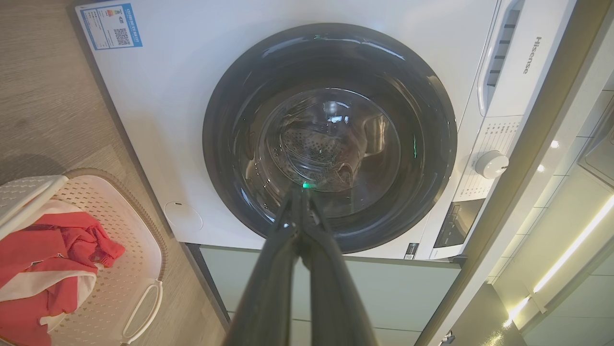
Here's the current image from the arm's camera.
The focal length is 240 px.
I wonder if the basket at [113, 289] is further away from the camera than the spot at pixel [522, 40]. Yes.
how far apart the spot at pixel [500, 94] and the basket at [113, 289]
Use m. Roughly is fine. About 0.78 m.
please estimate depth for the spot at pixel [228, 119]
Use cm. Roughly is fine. It's about 43 cm away.
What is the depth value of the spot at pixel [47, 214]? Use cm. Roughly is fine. Estimated at 34 cm.
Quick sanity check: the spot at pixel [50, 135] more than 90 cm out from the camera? No.
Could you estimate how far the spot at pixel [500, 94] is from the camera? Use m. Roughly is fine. It's 0.37 m away.
